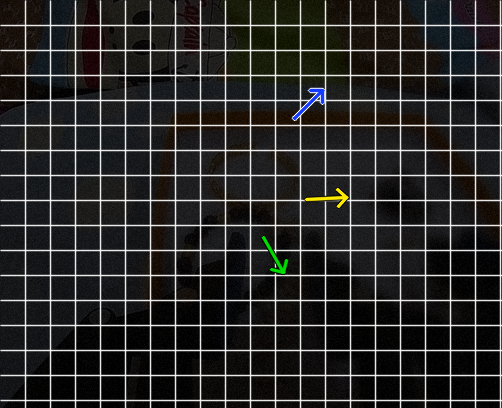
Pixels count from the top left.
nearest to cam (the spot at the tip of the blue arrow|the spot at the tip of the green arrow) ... The spot at the tip of the green arrow.
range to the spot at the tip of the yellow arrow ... 7.5 inches.
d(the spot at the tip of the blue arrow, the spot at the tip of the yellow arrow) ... 5.7 inches.
